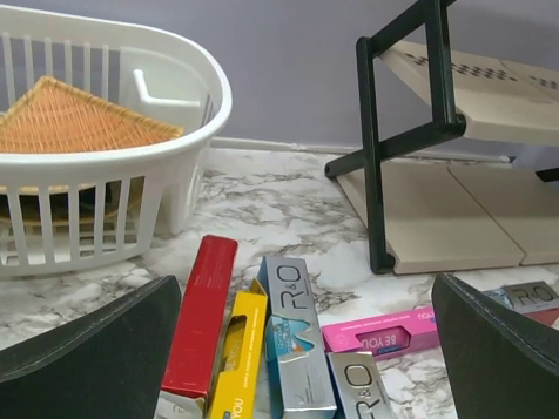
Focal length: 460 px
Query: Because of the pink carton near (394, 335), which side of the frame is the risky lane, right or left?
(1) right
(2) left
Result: 1
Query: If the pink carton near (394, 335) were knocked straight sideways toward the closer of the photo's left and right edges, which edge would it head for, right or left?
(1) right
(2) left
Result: 1
